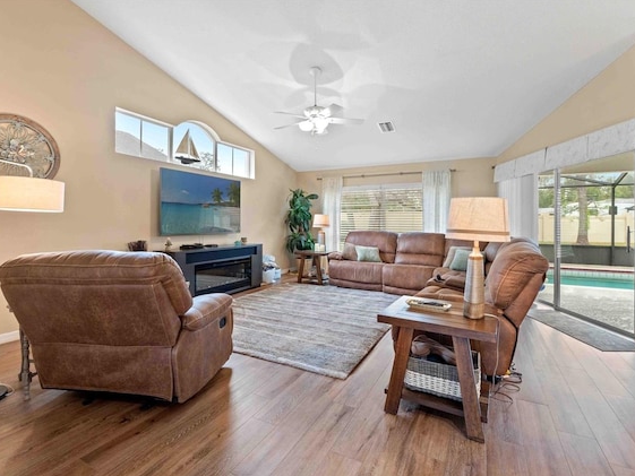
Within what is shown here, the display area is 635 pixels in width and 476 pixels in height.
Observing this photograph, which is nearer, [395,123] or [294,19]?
[294,19]

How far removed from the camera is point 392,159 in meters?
6.54

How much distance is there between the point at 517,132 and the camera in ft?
16.4

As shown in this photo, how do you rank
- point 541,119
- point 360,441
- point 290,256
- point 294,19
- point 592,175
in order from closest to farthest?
point 360,441 < point 294,19 < point 592,175 < point 541,119 < point 290,256

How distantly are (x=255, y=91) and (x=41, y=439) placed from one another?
4395 mm

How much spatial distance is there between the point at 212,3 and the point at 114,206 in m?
2.58

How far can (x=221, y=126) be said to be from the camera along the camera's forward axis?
5.43 metres

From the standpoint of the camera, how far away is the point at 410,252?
561 centimetres

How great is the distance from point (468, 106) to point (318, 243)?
3616mm

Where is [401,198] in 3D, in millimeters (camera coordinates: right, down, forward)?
(1817, -860, 6750)

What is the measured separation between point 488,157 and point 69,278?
657cm

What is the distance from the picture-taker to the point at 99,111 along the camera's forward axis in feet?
12.2

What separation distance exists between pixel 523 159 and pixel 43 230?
6397 millimetres

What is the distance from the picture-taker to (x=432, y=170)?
6.35 meters

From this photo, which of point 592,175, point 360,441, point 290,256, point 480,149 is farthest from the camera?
point 290,256

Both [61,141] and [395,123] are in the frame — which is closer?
[61,141]

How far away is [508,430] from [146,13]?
496 centimetres

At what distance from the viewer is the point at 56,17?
3.31 m

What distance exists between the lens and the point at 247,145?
6011 millimetres

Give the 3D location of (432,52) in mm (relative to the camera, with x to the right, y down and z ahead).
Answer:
(1275, -2052, 3443)

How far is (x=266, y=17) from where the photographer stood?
3224 mm

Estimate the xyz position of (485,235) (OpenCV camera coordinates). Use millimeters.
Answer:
(939, -13, 1747)
